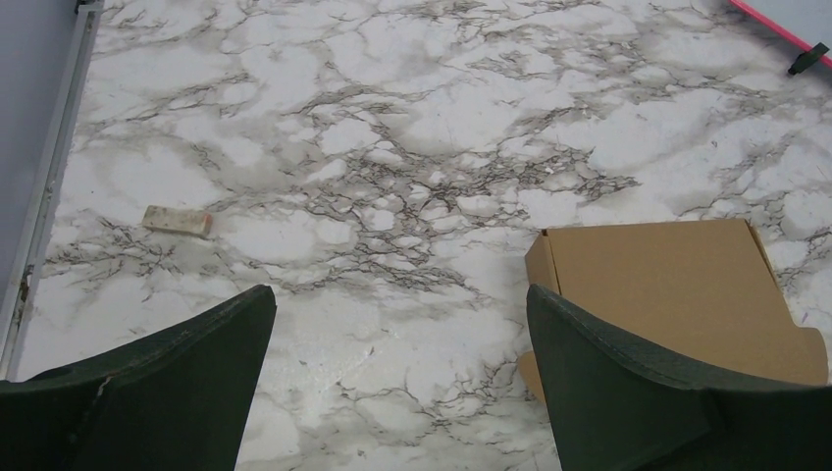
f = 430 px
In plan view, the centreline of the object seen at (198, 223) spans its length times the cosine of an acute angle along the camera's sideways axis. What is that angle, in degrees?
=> 5
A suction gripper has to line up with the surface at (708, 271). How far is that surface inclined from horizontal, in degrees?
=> 1
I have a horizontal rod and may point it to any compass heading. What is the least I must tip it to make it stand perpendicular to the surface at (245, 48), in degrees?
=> 90
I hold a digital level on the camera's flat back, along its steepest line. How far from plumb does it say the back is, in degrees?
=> 67
